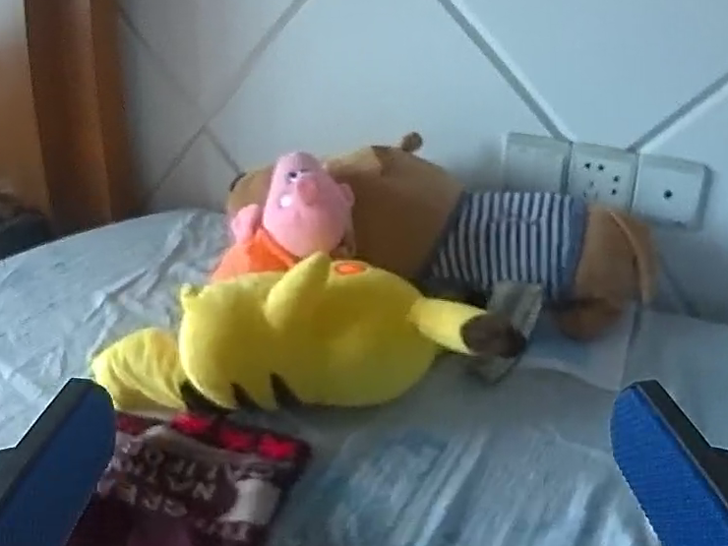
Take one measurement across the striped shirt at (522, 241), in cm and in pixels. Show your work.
True size ≈ 14.5 cm
Endpoints: (446, 230), (581, 251)
Apparent size = √((581 − 446)² + (251 − 230)²) = 137 px
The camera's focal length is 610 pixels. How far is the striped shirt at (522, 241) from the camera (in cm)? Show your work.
Depth = focal length × true size / apparent size = 610 × 14.5 / 137 = 64.6 cm
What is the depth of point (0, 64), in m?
0.879
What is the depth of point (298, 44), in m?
0.809
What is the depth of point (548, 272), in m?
0.603
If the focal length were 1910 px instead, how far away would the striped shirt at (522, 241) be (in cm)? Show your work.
Depth = focal length × true size / apparent size = 1910 × 14.5 / 137 = 202.2 cm
